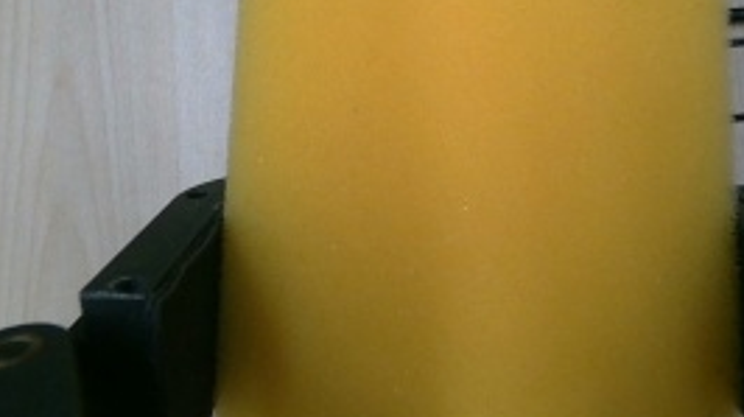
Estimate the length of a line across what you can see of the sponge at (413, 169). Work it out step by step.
Real size: about 5.9 cm
Edge pixels: (230, 169), (728, 169)
Size in the image = 728 - 230 = 498 px
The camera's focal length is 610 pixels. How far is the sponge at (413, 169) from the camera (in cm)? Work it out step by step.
Depth = focal length * real size / size in the image = 610 * 5.9 / 498 = 7.2 cm
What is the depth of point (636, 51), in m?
0.070
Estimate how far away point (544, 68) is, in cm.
6.9
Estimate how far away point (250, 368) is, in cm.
7.0
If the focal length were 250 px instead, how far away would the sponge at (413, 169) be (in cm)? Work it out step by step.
Depth = focal length * real size / size in the image = 250 * 5.9 / 498 = 3.0 cm
